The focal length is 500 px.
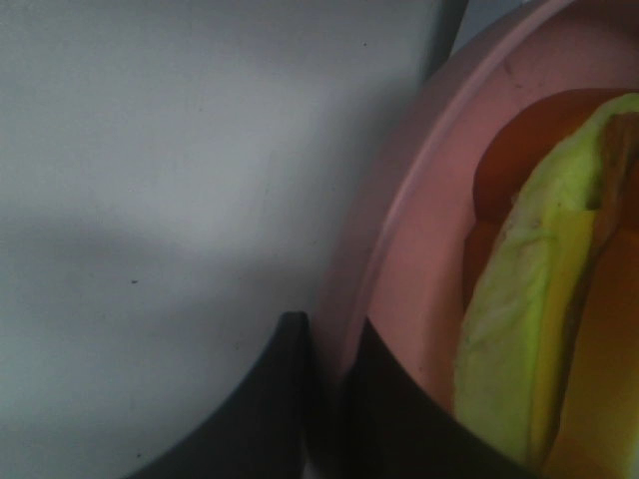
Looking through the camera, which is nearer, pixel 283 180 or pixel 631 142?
pixel 631 142

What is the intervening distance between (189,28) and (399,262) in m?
0.11

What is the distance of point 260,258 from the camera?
197mm

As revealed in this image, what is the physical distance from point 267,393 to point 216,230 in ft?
0.37

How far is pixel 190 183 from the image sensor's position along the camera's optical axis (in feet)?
0.58

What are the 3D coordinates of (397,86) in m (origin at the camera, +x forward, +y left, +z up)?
(0.214, -0.034, 0.057)

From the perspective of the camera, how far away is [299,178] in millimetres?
199

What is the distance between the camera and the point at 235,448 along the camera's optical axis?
0.07m

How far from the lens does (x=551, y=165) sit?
130mm

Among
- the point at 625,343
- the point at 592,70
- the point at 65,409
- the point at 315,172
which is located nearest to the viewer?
the point at 625,343

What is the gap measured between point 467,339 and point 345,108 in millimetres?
109

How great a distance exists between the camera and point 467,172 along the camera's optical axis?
0.451ft

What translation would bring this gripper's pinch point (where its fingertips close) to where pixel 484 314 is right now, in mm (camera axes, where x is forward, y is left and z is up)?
(11, -43, 6)

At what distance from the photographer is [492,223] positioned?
13.6 cm

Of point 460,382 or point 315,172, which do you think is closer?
point 460,382

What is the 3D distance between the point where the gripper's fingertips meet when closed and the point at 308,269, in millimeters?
89

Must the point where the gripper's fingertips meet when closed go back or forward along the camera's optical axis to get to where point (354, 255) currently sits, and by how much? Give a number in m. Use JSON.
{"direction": "back", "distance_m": 0.023}

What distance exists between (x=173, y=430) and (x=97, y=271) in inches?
2.74

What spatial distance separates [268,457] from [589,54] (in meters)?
0.14

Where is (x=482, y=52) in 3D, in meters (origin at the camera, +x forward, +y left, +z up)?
(0.103, -0.034, 0.035)

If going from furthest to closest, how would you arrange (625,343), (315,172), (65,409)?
(315,172), (65,409), (625,343)

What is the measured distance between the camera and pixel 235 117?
18.2 centimetres

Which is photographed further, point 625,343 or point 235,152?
point 235,152

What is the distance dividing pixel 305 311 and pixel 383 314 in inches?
3.31

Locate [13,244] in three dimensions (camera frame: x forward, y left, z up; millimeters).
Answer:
(155, 94, -8)

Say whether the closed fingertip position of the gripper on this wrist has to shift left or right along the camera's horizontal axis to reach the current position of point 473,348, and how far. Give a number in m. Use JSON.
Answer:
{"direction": "right", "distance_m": 0.040}

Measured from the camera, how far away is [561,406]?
0.422 ft
